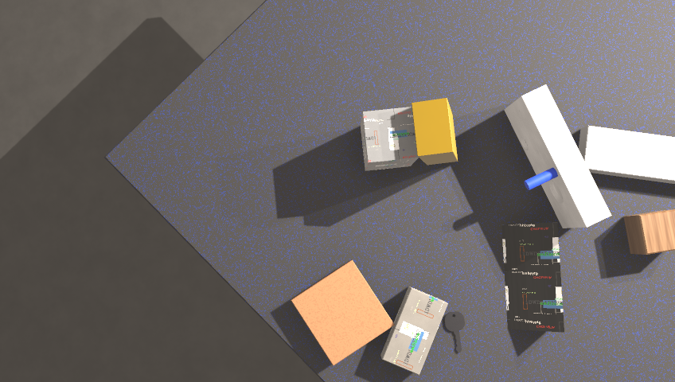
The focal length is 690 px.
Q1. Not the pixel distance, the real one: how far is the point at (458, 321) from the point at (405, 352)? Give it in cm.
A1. 8.4 cm

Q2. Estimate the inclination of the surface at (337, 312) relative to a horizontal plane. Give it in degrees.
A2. 0 degrees

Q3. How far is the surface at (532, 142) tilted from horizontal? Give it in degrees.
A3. 89 degrees

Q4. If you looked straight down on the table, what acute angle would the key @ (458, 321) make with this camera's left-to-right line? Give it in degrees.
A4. 82 degrees

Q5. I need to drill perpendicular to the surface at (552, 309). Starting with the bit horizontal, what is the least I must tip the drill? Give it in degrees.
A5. 49 degrees

